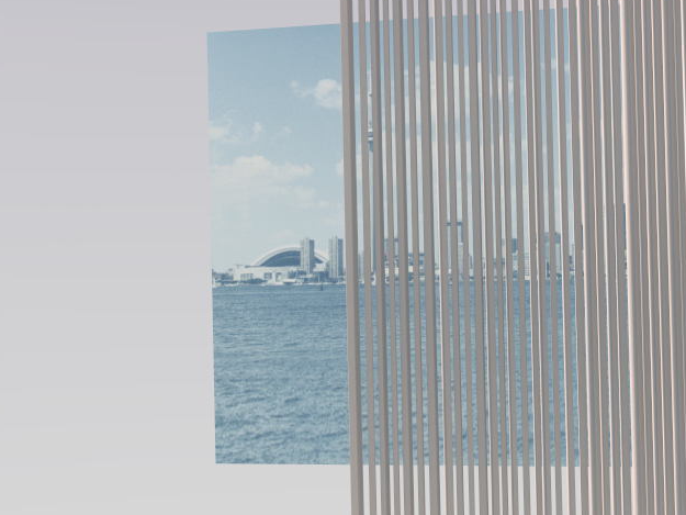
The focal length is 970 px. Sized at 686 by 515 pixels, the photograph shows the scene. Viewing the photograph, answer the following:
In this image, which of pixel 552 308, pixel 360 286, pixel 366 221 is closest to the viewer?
pixel 366 221

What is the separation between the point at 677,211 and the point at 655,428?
0.52 metres

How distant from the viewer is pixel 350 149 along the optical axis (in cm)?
203

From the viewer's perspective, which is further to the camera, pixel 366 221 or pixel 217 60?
pixel 217 60

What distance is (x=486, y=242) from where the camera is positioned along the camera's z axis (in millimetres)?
2138

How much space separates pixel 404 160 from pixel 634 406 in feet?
2.64

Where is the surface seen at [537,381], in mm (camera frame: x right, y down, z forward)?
(433, 276, 2153)

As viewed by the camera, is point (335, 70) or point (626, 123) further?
point (335, 70)

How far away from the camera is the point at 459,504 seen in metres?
2.08

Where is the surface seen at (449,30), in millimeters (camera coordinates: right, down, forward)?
(231, -493, 2115)

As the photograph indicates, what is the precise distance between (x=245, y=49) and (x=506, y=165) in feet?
105

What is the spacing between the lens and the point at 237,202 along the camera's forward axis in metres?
33.2

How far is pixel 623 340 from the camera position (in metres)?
2.23

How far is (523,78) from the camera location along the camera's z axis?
31415 millimetres

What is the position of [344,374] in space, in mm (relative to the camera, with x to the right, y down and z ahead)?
(38, 3909, 32327)

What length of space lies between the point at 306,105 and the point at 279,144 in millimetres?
1584

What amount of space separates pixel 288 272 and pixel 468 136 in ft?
24.6

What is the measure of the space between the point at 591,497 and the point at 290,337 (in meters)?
30.6

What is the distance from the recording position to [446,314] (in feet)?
6.85

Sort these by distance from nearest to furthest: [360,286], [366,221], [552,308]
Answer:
[366,221], [552,308], [360,286]

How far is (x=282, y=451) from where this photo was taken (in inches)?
1286

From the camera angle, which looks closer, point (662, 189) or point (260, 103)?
point (662, 189)

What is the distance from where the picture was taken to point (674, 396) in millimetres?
2307
